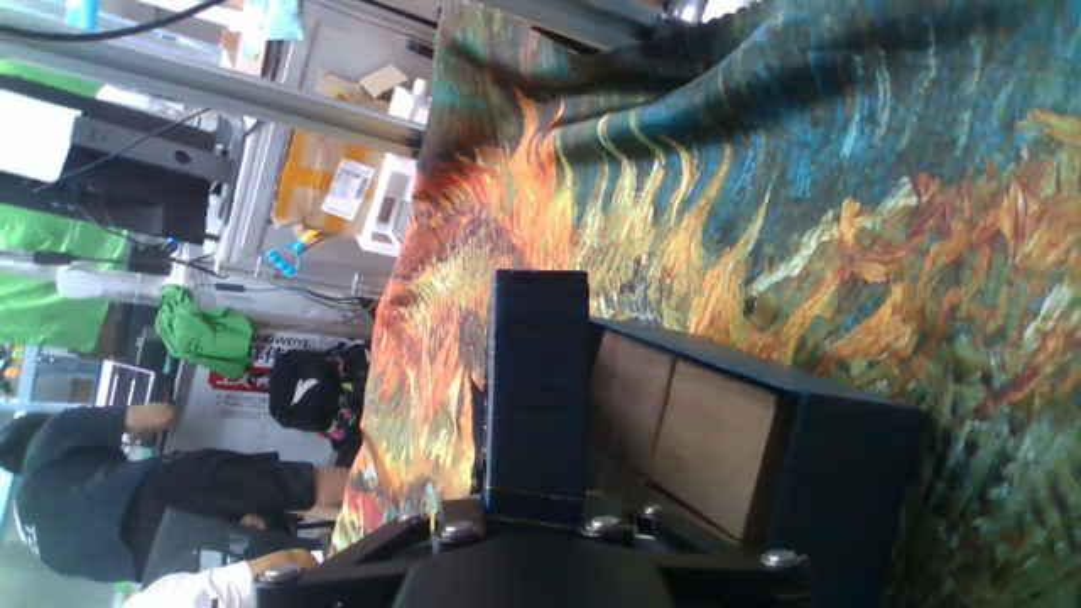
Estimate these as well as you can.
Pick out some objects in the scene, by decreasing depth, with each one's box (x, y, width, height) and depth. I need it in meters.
- green cloth: [0, 59, 125, 294], 3.289 m
- cardboard box: [167, 329, 189, 137], 2.788 m
- green cloth: [155, 285, 98, 93], 2.640 m
- cardboard box: [272, 66, 135, 170], 1.642 m
- wooden block: [591, 331, 83, 142], 0.364 m
- wooden block: [650, 360, 127, 180], 0.313 m

